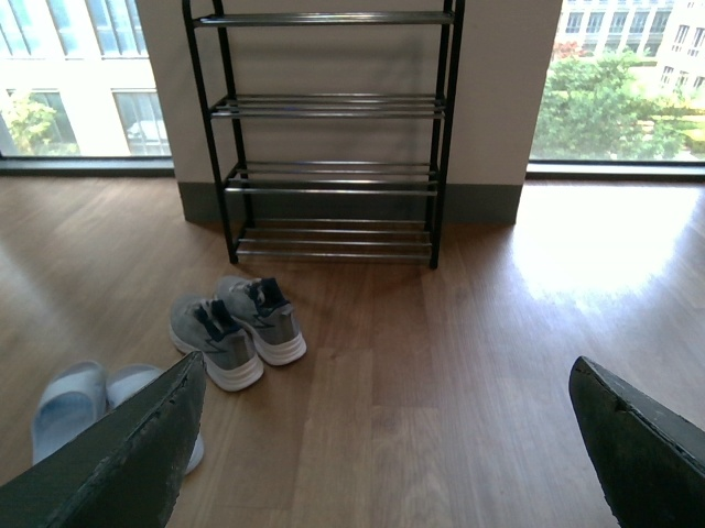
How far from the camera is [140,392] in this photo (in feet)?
0.265

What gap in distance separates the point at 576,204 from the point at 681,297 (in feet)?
1.655

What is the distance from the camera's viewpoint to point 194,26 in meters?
0.847

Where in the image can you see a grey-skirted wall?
[485, 121]

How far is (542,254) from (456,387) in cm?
54.2

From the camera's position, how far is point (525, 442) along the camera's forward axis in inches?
26.19

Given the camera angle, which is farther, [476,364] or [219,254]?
[219,254]

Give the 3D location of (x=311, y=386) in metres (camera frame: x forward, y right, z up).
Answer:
(0.761, -0.072, -0.204)

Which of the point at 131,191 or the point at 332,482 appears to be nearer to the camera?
the point at 332,482

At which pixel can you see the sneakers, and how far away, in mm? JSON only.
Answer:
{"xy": [234, 325], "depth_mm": 765}

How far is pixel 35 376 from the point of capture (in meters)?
0.774

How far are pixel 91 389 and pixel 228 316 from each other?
0.811ft

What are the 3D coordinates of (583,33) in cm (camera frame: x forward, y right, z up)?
(134.1, 71.2, 72.9)

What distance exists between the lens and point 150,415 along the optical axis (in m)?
0.076

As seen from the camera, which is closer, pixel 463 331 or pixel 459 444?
pixel 459 444

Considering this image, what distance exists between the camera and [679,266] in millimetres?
1069

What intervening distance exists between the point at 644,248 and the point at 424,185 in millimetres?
603

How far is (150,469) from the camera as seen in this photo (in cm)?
7.6

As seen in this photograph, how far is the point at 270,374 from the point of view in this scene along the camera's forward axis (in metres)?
0.783
